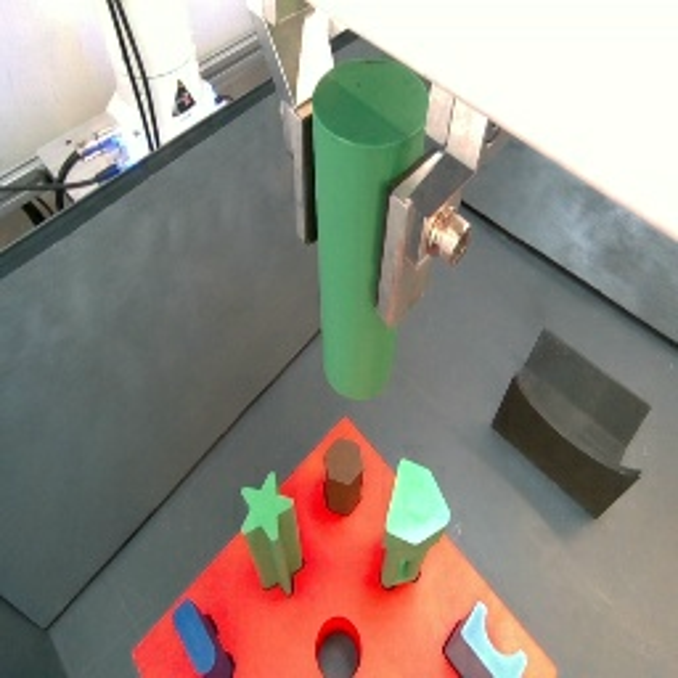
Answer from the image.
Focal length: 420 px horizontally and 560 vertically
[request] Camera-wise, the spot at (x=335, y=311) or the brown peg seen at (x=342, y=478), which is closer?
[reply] spot at (x=335, y=311)
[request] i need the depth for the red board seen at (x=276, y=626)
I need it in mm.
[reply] 325
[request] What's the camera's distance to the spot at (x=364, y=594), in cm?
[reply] 33.5
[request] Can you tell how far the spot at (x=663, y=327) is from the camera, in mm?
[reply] 508
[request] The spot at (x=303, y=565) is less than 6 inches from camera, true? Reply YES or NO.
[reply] NO.
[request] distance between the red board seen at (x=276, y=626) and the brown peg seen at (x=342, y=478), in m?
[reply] 0.102
